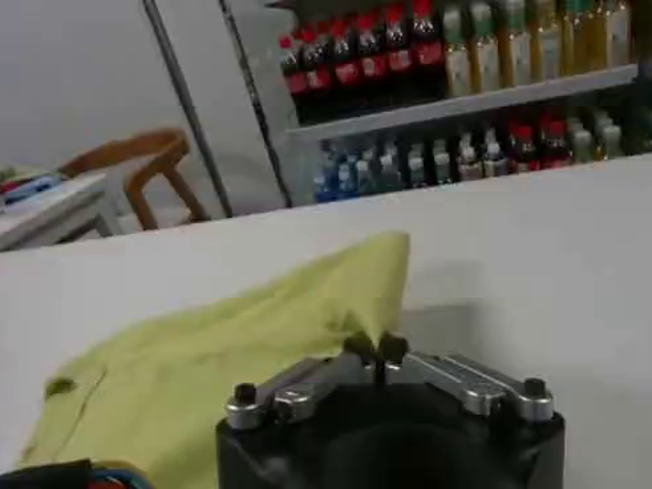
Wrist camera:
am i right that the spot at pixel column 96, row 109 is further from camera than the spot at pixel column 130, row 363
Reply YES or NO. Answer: YES
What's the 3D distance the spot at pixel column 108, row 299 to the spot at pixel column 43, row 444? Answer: about 19.1 centimetres
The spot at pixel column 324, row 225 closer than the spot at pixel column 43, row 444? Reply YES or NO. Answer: NO
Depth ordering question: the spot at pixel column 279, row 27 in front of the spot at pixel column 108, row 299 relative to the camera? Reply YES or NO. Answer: NO
